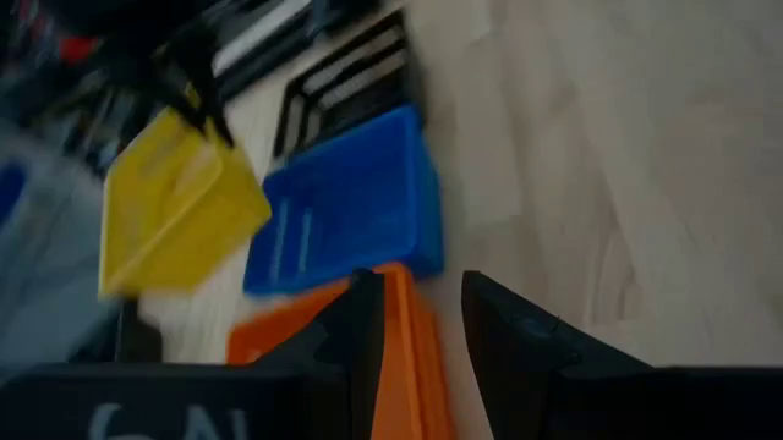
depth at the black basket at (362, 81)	0.426 metres
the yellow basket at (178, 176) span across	0.124 metres
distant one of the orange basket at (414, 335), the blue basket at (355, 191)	the blue basket
